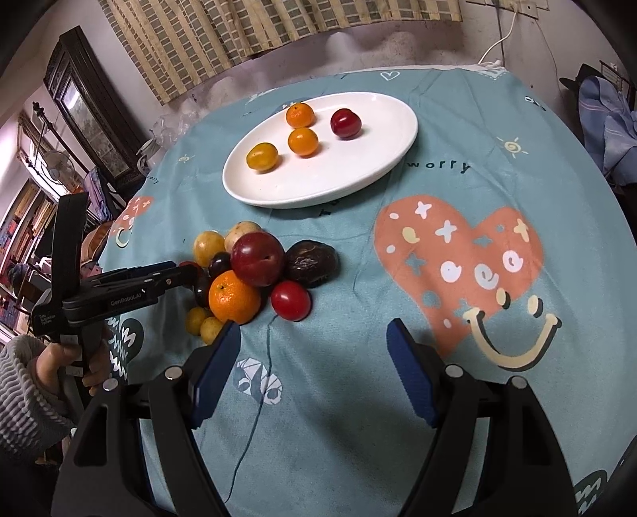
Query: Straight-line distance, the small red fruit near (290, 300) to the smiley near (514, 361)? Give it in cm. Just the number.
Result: 16.9
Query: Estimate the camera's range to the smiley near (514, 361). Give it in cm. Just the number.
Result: 11.2
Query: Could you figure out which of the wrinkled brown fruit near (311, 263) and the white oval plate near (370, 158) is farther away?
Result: white oval plate
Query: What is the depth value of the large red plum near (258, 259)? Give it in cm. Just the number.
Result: 16.8
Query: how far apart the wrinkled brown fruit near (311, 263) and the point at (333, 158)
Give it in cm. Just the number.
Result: 15.9
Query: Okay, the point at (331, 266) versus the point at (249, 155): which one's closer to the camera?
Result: point at (331, 266)
